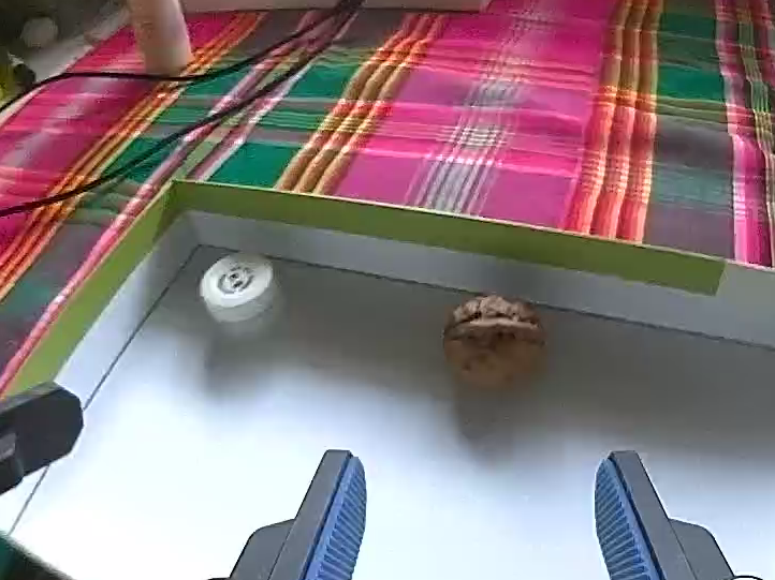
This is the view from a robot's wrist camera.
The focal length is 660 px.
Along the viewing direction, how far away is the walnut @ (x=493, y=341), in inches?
7.5 in

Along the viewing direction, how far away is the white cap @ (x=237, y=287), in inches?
8.5 in

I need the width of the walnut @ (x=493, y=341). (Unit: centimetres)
3.0 cm

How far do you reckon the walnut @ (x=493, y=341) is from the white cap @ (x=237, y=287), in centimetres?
9.0 cm

